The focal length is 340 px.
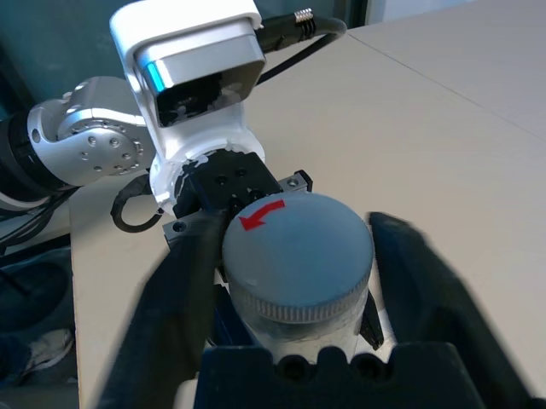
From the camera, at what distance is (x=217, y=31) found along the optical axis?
12.0 centimetres

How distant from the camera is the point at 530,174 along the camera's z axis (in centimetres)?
40.1

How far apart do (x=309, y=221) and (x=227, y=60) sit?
66 millimetres

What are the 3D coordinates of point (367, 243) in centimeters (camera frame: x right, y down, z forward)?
(3.3, 1.3, 11.2)

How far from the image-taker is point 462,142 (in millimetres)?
454

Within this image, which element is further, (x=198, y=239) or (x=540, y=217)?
(x=540, y=217)

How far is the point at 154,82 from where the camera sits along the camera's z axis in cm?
11.6

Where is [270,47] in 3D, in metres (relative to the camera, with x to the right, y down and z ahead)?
(0.001, -0.068, 0.145)

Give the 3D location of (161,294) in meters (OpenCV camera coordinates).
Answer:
(-0.025, 0.022, 0.081)

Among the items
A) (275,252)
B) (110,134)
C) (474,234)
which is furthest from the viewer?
(474,234)

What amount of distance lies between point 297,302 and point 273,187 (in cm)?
7.1

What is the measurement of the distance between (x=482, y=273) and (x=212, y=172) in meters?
0.284

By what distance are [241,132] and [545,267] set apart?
31.9 centimetres

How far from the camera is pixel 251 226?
12.5 cm

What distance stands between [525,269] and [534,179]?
0.143 m

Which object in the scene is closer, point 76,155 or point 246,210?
point 246,210

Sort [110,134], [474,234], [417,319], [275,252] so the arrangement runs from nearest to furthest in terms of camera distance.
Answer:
[417,319], [275,252], [110,134], [474,234]

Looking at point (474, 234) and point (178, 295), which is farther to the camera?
point (474, 234)

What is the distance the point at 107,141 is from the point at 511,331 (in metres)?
0.335

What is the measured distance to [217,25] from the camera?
119mm

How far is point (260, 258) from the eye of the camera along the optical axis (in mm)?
115

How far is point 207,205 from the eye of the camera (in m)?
0.152

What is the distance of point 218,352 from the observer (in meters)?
0.064
